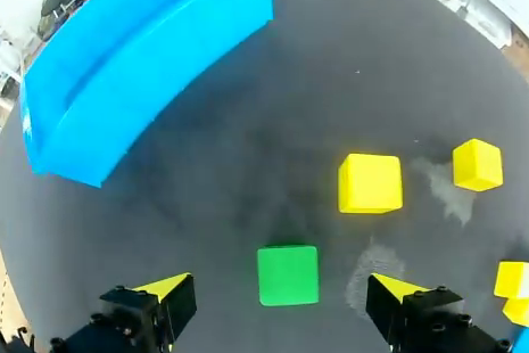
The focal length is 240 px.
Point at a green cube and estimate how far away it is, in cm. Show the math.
Position in the image: (287, 274)
Edges: (258, 277), (319, 274)
Span in pixels = sqrt((319 - 258)**2 + (277 - 274)**2) = 61 px
Real span ~ 2.9 cm
Depth = focal length * real span / span in pixels = 240 * 2.9 / 61 = 11.4 cm
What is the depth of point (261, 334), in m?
0.134
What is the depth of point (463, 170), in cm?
14.2
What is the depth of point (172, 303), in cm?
7.7
